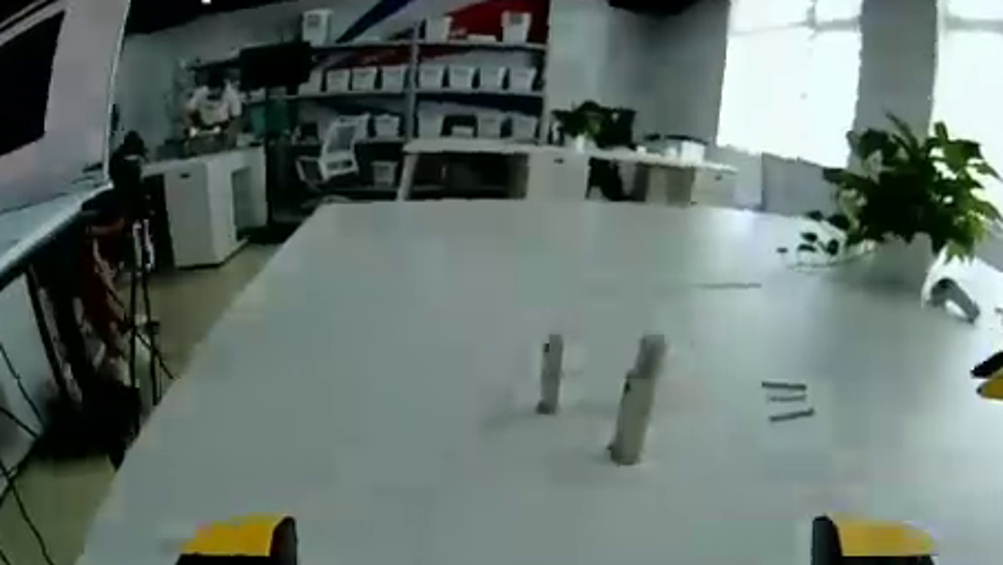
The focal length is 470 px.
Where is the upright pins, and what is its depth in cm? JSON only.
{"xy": [636, 415], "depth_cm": 28.6}
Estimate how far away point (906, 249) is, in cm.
74.2
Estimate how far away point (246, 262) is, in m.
2.400
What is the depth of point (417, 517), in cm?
23.2
